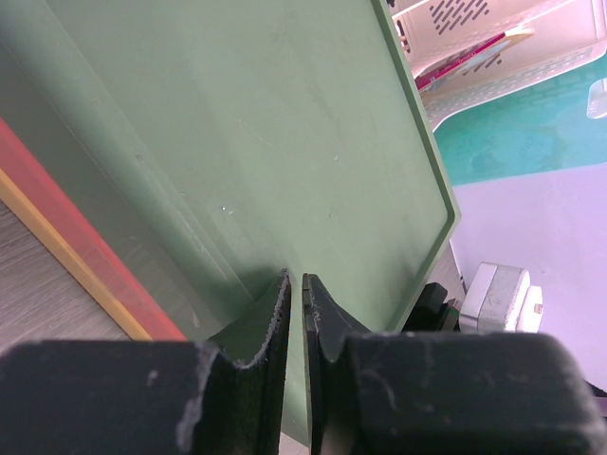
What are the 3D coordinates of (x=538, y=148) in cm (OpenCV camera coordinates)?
(35.1, -12.2, 55.4)

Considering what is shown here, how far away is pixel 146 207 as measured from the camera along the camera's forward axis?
0.109 m

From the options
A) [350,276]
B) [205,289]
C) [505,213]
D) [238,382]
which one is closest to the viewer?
[238,382]

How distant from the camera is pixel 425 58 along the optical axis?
1.949 feet

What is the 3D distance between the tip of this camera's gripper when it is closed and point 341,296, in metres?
0.038

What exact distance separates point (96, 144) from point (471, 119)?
2.016 feet

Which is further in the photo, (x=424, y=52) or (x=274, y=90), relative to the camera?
(x=424, y=52)

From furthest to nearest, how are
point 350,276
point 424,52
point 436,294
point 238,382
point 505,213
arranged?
point 505,213
point 424,52
point 436,294
point 350,276
point 238,382

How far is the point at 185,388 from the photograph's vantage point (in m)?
0.031

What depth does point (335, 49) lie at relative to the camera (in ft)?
0.592

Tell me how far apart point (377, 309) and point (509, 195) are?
0.644 meters

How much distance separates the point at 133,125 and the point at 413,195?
0.547ft

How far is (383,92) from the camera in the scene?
0.209 m

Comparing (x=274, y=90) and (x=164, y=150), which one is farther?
(x=274, y=90)

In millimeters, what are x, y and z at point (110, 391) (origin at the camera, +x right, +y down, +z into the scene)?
(-16, 14, 31)

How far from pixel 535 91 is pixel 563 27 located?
0.087m

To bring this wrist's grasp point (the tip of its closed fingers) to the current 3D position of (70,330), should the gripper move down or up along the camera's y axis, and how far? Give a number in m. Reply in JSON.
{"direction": "down", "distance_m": 0.059}

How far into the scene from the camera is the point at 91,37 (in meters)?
0.102

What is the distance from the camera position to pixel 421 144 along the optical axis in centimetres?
23.7

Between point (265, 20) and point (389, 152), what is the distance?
0.098 m

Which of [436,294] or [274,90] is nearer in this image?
[274,90]

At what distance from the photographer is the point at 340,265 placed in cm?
17.8

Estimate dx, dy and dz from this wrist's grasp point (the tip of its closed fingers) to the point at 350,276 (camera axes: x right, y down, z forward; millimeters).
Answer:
(26, 5, 33)

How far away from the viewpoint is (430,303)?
0.242 meters

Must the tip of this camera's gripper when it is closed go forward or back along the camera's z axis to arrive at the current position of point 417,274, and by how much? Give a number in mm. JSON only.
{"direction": "forward", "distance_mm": 79}

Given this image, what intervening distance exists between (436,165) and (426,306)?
9.3cm

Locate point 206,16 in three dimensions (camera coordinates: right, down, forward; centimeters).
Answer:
(-3.4, -7.5, 12.9)
